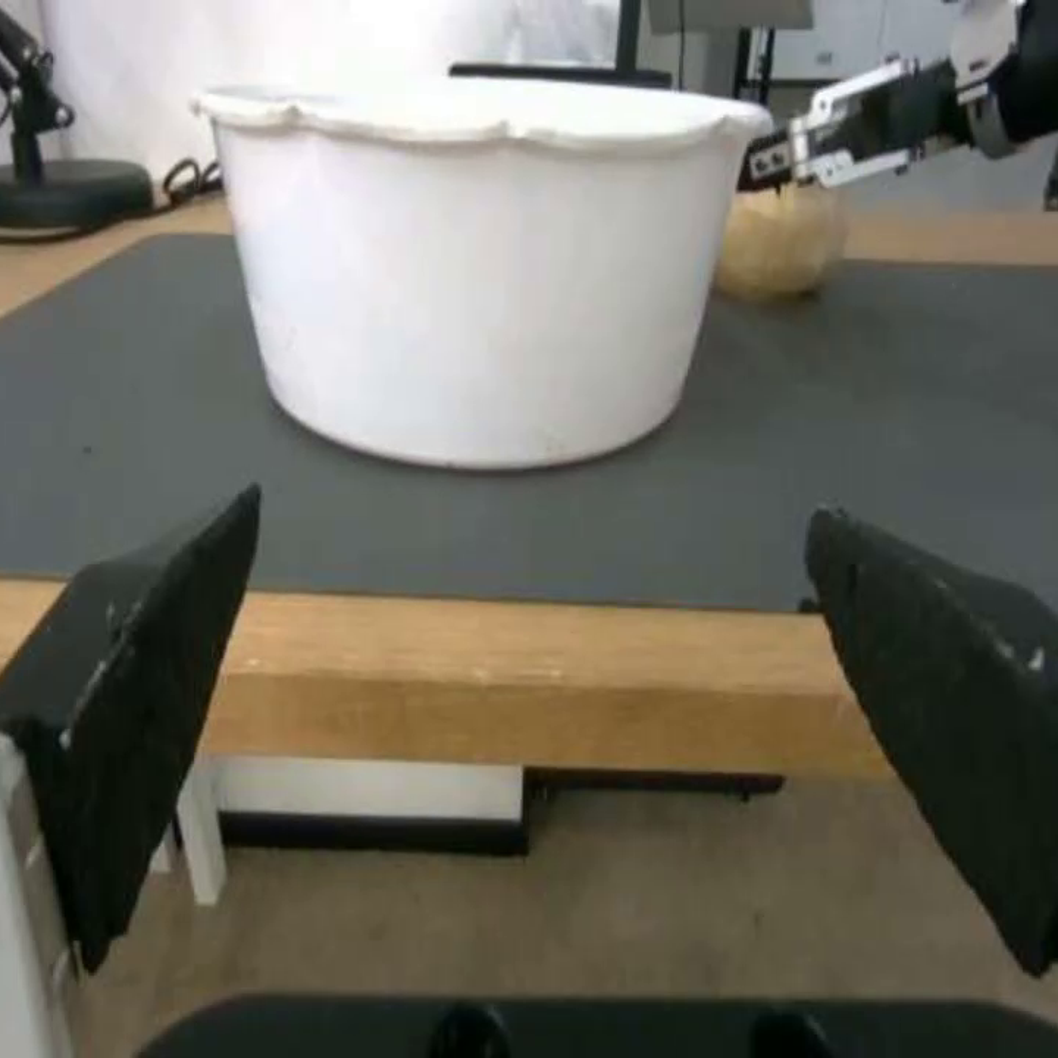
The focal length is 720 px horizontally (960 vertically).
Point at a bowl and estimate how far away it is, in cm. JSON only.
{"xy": [478, 266], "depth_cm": 23.5}
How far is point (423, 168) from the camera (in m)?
0.220
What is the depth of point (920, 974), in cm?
99.2
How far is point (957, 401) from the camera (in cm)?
35.0
